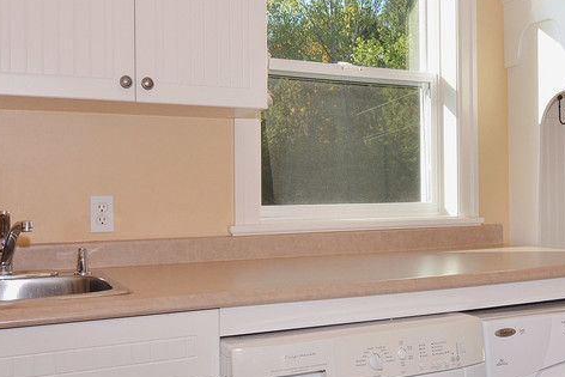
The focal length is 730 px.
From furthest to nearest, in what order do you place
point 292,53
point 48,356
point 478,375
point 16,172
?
point 292,53
point 16,172
point 478,375
point 48,356

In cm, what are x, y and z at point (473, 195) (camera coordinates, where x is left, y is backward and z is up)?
(-72, -270, -3)

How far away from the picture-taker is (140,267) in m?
2.17

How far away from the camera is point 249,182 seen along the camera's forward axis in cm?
239

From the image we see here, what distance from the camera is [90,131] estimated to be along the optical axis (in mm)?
2210

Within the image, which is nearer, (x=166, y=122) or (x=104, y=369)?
(x=104, y=369)

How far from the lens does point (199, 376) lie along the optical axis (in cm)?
159

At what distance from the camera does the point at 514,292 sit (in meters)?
1.93

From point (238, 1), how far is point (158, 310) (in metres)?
0.92

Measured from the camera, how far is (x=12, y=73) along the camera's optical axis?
5.97 ft

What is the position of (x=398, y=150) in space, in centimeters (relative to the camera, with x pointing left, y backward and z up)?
(-44, -275, 15)

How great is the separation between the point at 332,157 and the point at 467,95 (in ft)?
1.90

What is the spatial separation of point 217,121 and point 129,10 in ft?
1.74

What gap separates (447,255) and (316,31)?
931mm

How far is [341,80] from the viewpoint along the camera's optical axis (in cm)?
266

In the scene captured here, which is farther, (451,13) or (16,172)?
(451,13)

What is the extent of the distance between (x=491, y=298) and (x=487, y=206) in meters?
0.93

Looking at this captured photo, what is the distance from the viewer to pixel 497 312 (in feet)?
6.29

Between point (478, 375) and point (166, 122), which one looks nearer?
point (478, 375)

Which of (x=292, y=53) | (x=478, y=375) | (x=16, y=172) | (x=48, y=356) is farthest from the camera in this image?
(x=292, y=53)

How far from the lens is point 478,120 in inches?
108

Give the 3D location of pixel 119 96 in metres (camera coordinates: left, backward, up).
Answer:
(0.41, -1.91, 0.23)

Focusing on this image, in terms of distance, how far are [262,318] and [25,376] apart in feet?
1.59
